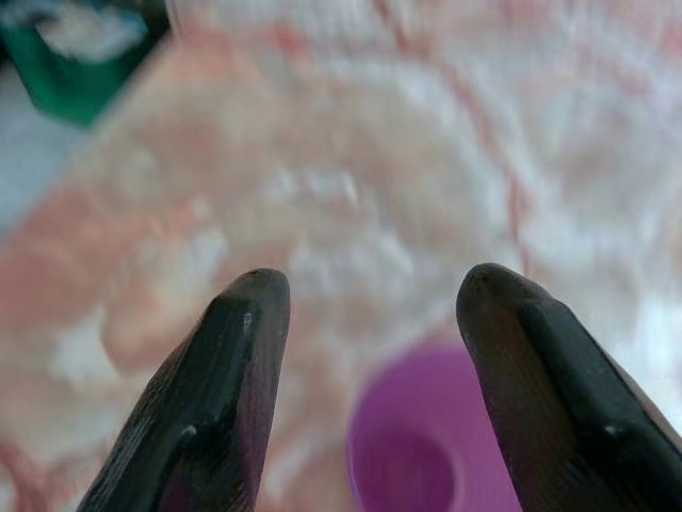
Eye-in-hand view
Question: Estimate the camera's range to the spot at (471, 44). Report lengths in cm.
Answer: Estimated at 41.5 cm.

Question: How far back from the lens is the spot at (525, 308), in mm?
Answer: It's 74 mm away.

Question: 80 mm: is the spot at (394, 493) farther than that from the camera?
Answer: yes

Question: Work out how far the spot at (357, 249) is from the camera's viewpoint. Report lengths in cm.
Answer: Around 27.2 cm.

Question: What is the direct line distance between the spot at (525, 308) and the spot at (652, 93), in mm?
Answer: Around 441 mm.

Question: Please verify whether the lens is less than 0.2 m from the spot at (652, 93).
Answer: no

